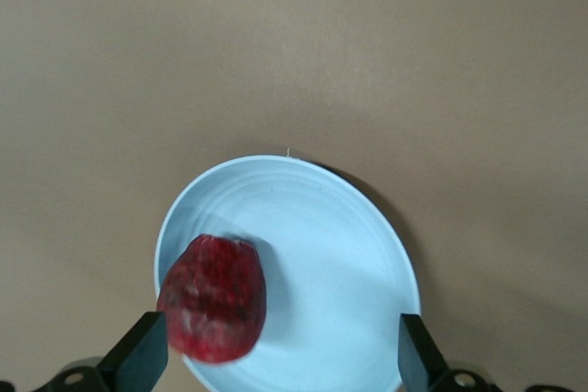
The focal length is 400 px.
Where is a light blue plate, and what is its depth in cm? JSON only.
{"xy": [321, 365], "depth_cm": 28.6}
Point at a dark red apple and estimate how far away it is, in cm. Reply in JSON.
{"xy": [212, 295], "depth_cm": 25.5}
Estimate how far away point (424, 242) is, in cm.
25.4
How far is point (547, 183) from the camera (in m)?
0.226
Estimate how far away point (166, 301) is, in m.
0.259
